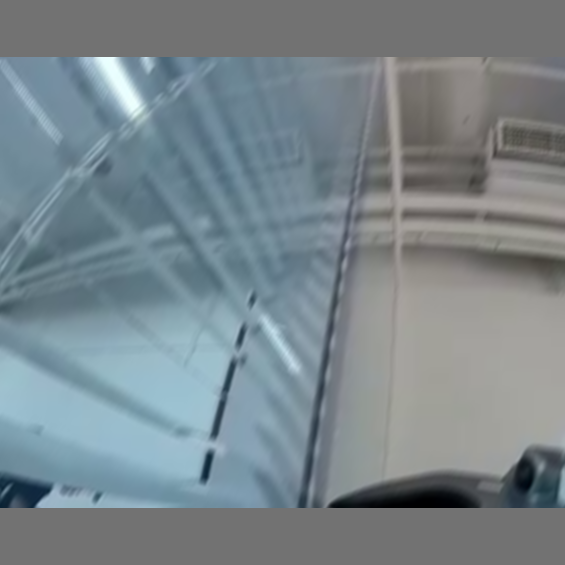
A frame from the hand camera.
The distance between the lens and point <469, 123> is 178 centimetres.
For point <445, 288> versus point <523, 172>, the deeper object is point <445, 288>.
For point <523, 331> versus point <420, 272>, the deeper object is point <420, 272>.
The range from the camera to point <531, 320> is 155 centimetres.
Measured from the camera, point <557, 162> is 137 centimetres away.
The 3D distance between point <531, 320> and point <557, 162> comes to 95 centimetres.
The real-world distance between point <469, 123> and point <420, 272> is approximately 102 centimetres.
